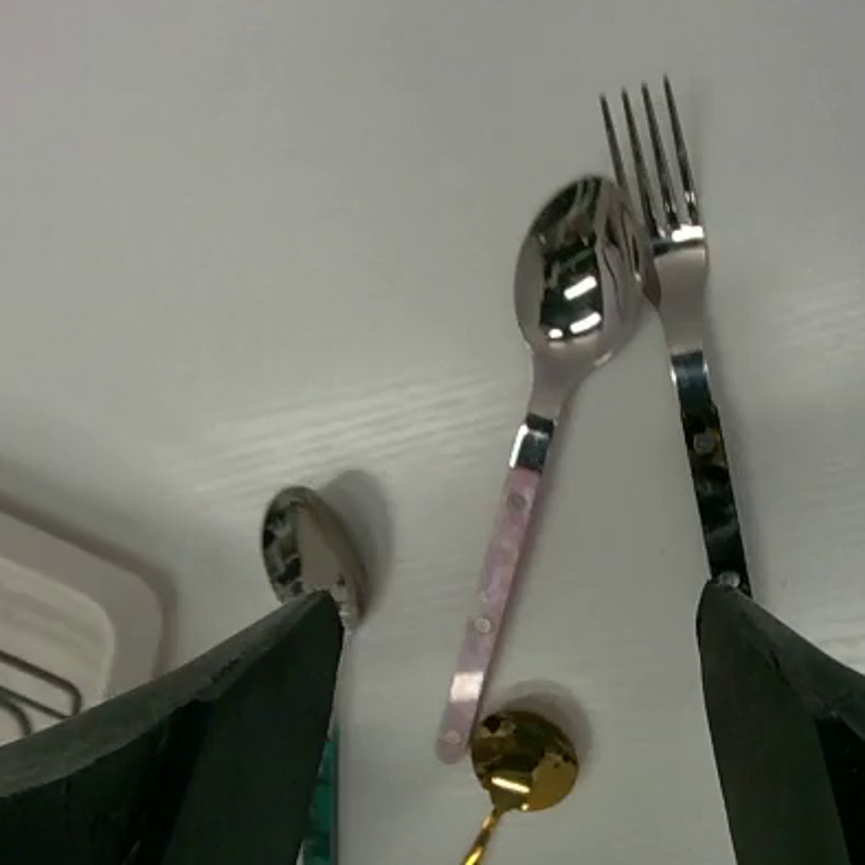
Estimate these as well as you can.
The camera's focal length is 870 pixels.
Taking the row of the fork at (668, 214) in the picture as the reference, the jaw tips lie below it.
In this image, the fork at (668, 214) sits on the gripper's right.
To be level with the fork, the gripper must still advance 149 millimetres.
